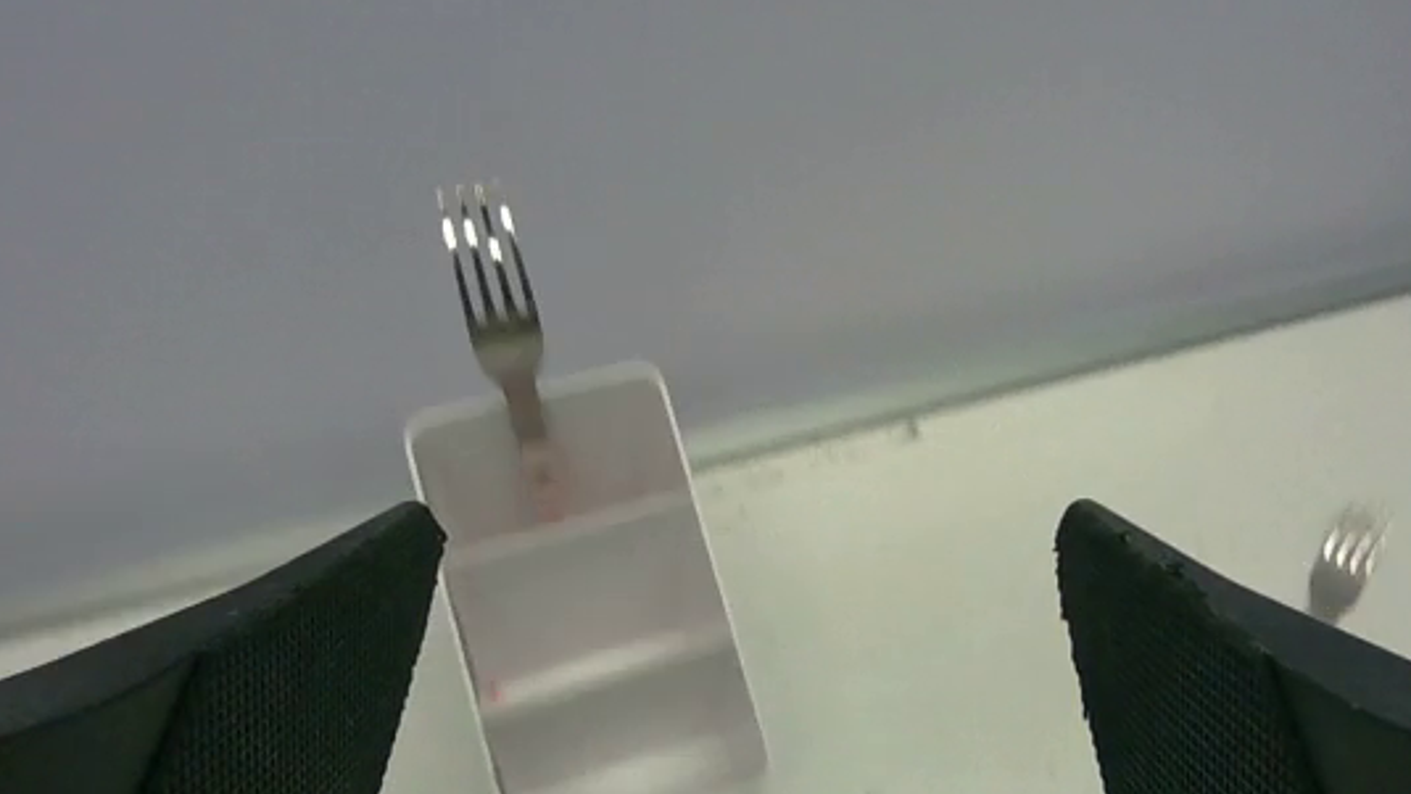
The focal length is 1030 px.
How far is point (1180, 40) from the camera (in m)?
0.473
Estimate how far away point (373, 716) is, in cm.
12.9
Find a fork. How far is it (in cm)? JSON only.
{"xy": [502, 328], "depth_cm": 34.2}
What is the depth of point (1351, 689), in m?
0.078
